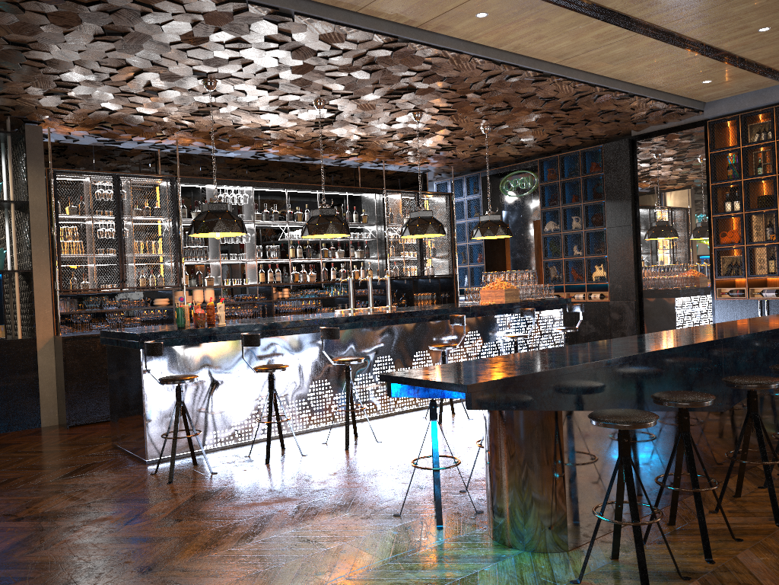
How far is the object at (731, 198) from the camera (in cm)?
939.9
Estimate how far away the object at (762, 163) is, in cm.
890.2
